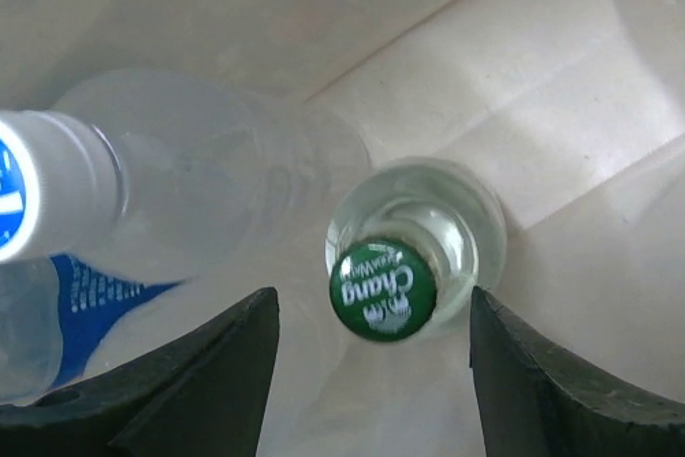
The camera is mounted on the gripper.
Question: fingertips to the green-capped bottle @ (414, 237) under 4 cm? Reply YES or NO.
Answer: YES

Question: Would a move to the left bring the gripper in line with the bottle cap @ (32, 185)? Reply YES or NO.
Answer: YES

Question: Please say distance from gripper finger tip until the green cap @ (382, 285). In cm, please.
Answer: About 2.0 cm.

